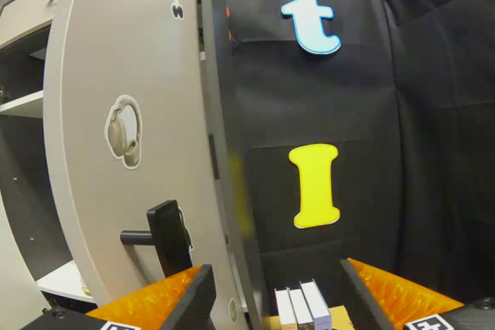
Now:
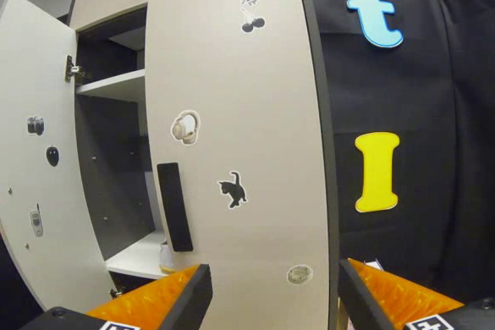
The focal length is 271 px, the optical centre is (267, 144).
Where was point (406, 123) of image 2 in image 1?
[345, 134]
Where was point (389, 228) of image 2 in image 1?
[330, 244]
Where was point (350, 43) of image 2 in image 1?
[283, 51]
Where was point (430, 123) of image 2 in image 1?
[371, 133]
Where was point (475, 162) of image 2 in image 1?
[423, 171]
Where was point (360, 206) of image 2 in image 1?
[299, 221]
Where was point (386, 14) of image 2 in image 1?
[323, 19]
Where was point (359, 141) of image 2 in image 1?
[293, 154]
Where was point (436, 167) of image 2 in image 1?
[379, 177]
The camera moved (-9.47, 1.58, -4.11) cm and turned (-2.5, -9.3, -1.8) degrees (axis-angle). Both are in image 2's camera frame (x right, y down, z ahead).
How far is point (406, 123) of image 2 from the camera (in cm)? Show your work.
Same point in image 1: (345, 134)
Lens distortion: too large to triangulate
Depth by eye ≈ 88.9 cm
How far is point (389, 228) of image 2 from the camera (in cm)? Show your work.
Same point in image 1: (330, 244)
Lens distortion: too large to triangulate
Depth by eye ≈ 91.3 cm
